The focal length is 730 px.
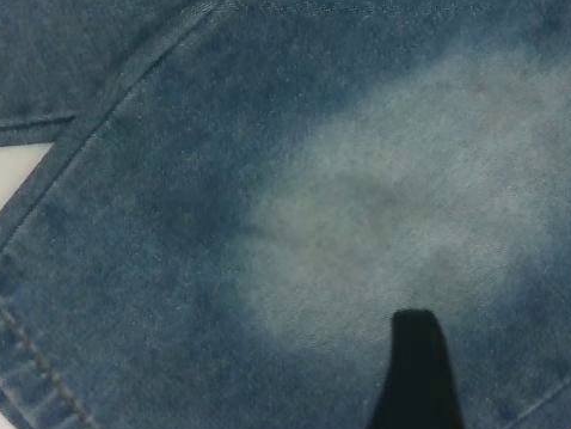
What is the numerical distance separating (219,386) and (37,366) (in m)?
0.06

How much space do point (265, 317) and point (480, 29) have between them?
0.437 feet

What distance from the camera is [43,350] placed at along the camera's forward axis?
26.7cm

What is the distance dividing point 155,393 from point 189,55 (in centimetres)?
12.2

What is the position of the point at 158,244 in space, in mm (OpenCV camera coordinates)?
(-45, 11, 265)

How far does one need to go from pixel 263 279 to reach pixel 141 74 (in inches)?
3.36

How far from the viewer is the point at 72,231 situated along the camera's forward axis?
0.856ft

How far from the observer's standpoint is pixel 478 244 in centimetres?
27.8

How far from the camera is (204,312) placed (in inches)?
10.63

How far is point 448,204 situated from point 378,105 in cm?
4.7

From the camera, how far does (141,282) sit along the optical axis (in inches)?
10.45

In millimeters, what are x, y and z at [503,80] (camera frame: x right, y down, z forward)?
(82, -50, 270)

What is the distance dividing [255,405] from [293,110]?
0.11 metres

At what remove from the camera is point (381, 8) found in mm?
259

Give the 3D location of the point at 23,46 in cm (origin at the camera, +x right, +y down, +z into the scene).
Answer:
(-8.8, -5.7, 25.2)

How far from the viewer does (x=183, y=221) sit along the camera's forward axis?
265 mm

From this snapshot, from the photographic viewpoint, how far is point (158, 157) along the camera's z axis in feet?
0.86

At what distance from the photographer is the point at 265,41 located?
0.26m
